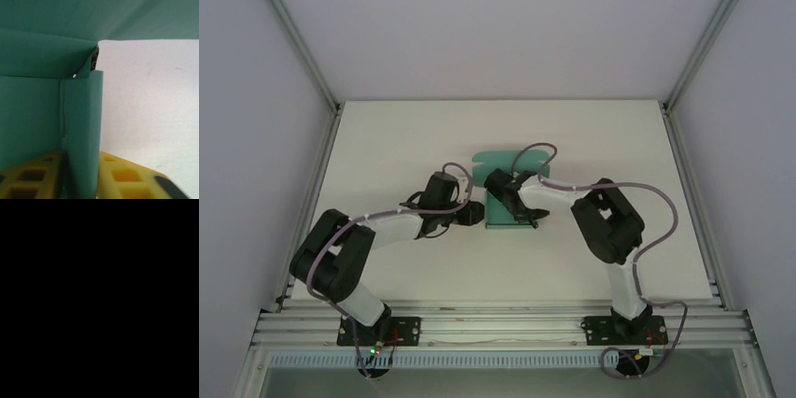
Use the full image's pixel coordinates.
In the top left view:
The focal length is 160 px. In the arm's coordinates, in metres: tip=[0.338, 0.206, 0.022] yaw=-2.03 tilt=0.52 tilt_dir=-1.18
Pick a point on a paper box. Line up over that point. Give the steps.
Paper box: pixel (7, 104)
Where the gripper would land: (76, 156)
Error right in the image ≈ -0.037 m
Error up in the image ≈ 0.034 m
Image right, in the arm's axes = (cos(yaw), sin(yaw)) = (cos(-2.03), sin(-2.03)) = (-0.443, -0.896)
Image up, in the arm's axes = (-sin(yaw), cos(yaw)) = (0.896, -0.443)
Move = error right · image right + error up · image up = -0.037 · (-0.443, -0.896) + 0.034 · (0.896, -0.443) = (0.047, 0.018) m
Target = tip + move = (0.338, 0.206) + (0.047, 0.018) = (0.385, 0.224) m
Length of the move = √(0.047² + 0.018²) = 0.050 m
Already lined up (within 0.02 m)? 0.050 ≥ 0.02, so no
